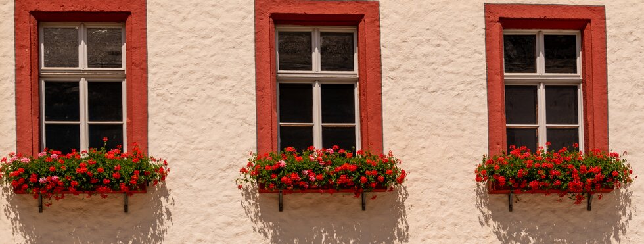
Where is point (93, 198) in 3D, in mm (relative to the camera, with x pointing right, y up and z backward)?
(-2171, -725, -11258)

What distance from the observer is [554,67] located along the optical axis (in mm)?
12305

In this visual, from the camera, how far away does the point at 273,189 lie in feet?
36.9

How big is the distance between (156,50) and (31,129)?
4.62 ft

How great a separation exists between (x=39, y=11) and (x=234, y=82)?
2010 mm

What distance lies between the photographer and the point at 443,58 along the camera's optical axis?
1188cm

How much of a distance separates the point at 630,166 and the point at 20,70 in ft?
20.0

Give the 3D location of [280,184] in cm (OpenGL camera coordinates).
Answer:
(-39, -59, -1116)

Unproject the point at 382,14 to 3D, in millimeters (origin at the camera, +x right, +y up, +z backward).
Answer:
(602, 1073, -11859)

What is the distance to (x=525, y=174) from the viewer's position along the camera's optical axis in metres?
11.4

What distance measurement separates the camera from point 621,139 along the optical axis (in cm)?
1198

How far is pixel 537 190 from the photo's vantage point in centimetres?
1159

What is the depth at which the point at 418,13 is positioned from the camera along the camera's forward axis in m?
11.9

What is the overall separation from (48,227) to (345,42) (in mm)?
3455

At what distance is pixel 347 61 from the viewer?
39.4 ft

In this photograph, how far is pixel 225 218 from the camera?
37.5ft

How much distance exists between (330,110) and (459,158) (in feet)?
4.50

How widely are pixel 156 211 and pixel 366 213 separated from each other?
2034mm
